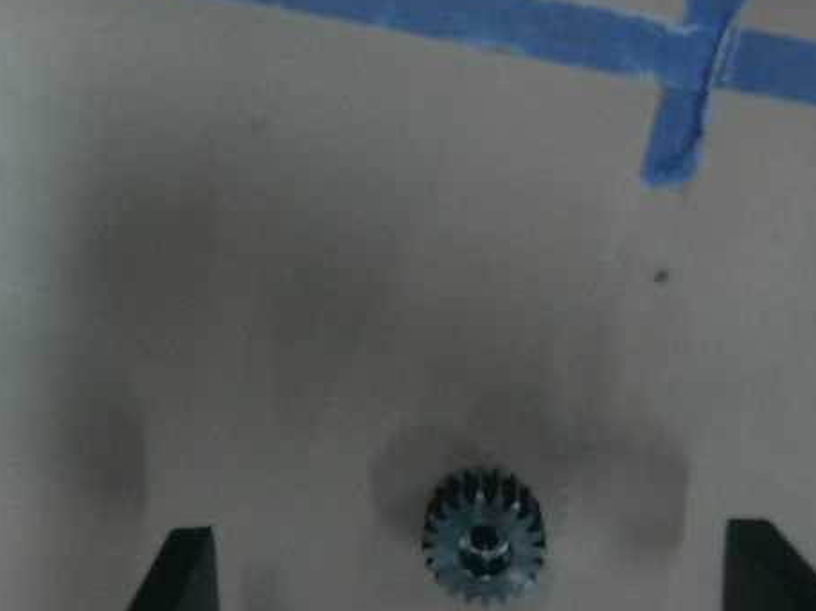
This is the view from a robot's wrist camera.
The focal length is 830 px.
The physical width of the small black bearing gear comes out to 2.1 centimeters.
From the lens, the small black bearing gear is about 15.0 centimeters away.
